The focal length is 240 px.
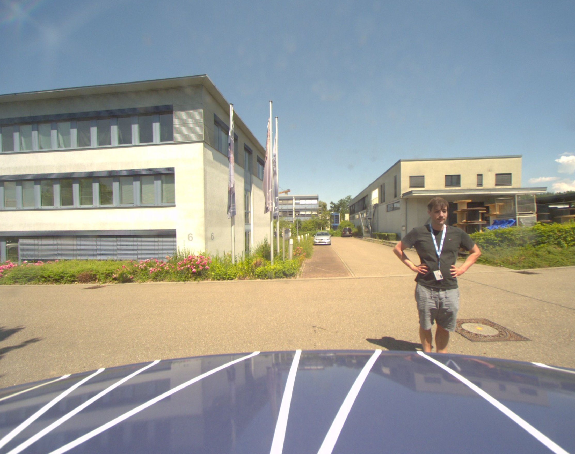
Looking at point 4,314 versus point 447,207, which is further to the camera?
point 447,207

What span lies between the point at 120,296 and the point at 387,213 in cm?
3054

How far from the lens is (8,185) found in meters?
14.7

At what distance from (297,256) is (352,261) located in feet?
9.43

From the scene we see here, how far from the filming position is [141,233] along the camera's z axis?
12849 mm

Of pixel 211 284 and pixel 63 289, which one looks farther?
pixel 63 289

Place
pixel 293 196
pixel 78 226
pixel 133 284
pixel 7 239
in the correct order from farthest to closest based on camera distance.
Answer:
pixel 293 196
pixel 7 239
pixel 78 226
pixel 133 284

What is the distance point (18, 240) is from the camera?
17.3 meters

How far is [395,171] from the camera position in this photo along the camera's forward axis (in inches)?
1093

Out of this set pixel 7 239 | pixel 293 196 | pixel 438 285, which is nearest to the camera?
pixel 438 285

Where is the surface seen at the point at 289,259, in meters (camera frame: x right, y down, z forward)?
(0.13, 1.43, 10.25)

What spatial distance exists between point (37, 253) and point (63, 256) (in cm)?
179

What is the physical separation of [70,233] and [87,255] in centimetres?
149

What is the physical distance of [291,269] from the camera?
27.5 ft

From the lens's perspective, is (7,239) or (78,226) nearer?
(78,226)

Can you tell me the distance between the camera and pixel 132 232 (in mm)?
12994

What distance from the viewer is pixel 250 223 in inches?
775

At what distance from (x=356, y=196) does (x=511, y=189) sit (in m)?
36.3

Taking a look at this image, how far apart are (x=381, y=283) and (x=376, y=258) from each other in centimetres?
607

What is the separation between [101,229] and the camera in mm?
13331

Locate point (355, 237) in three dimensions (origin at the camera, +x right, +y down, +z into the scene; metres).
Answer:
(12.40, 1.88, 41.74)

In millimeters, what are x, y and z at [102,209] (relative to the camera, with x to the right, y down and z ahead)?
(-9894, -894, 13303)

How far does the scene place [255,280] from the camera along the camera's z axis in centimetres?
829
